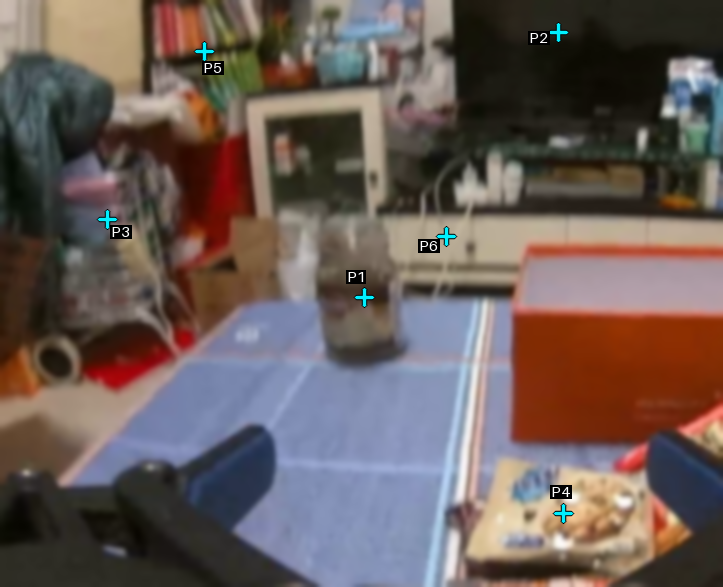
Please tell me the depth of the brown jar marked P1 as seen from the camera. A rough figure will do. 0.5 m
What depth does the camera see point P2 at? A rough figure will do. 1.6 m
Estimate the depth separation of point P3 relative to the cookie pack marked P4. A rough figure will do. 1.1 m
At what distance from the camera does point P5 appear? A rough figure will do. 2.1 m
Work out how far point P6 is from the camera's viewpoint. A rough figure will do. 1.7 m
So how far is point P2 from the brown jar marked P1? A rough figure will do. 1.6 m
